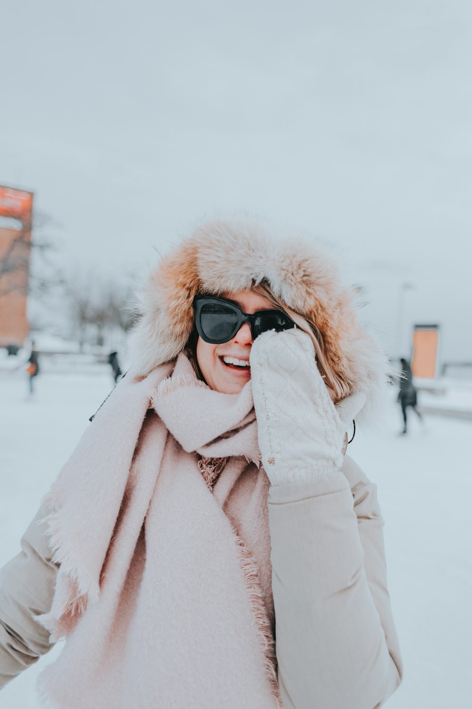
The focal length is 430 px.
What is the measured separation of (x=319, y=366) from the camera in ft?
3.75

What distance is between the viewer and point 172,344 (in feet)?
4.24

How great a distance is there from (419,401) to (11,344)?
79.6 feet

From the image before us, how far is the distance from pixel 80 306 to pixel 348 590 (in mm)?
46575

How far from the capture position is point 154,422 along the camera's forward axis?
3.68ft

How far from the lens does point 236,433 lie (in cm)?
102

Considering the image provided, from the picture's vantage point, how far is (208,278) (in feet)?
3.98

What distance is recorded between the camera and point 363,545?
963 mm

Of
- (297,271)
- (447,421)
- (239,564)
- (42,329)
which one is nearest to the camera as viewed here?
(239,564)

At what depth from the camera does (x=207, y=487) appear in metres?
1.05

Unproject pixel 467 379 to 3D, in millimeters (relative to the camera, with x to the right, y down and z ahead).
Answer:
(11862, 1291, 21984)

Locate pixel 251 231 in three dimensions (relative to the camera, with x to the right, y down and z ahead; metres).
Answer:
(0.04, -0.34, 1.20)

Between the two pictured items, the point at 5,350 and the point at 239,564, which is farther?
the point at 5,350

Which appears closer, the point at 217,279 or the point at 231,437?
the point at 231,437

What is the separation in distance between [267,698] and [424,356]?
18.9 meters

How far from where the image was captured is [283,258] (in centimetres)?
114

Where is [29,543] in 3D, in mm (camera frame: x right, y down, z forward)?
(-513, 469, 1070)

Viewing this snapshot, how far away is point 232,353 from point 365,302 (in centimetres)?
43

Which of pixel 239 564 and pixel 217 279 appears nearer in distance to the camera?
pixel 239 564

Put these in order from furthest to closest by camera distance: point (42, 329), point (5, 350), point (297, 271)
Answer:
1. point (42, 329)
2. point (5, 350)
3. point (297, 271)

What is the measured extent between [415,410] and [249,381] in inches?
363

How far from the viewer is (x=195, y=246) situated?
1.25 m

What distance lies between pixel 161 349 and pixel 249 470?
44cm
